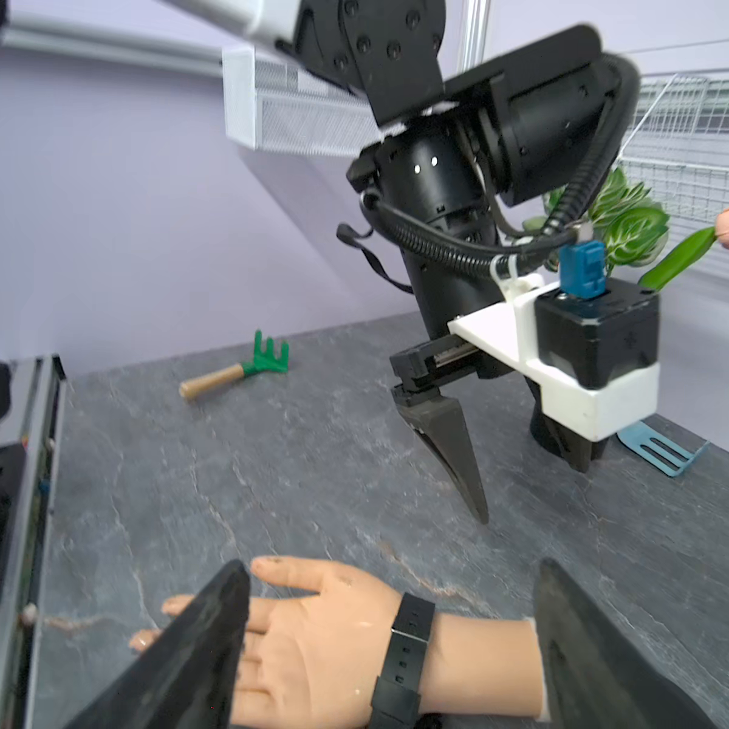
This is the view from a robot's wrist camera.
Query: how much further does the gripper need to advance to be level with the black watch
(in cm)
Result: 5.5 cm.
Query: Which way, up or down in its own camera frame, should the end effector shift to point directly at the black watch?
Result: Down.
